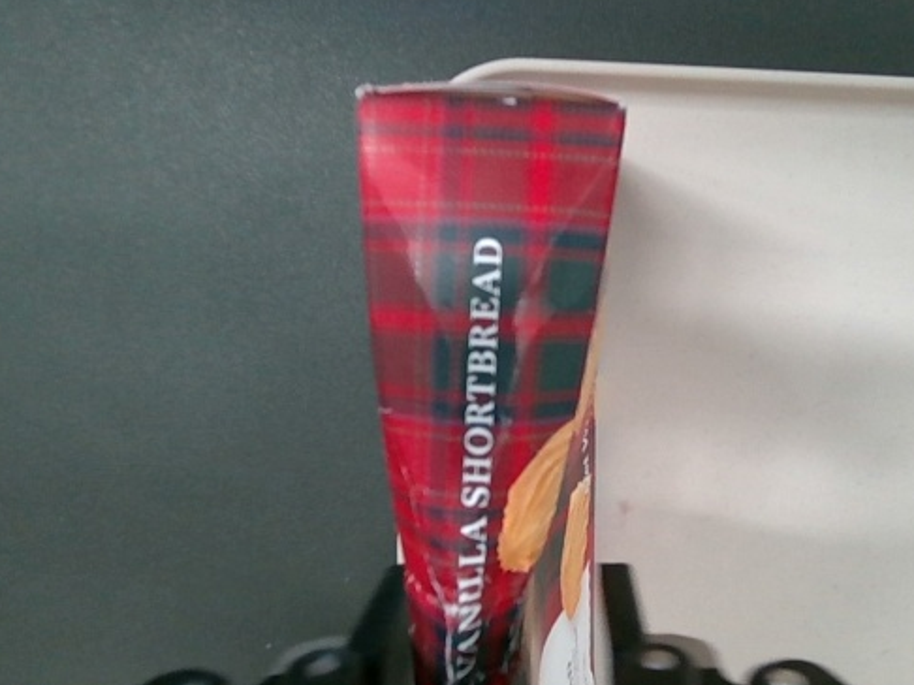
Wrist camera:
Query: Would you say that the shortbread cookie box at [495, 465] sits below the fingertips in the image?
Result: No.
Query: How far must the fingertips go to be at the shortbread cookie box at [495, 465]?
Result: 65 mm.
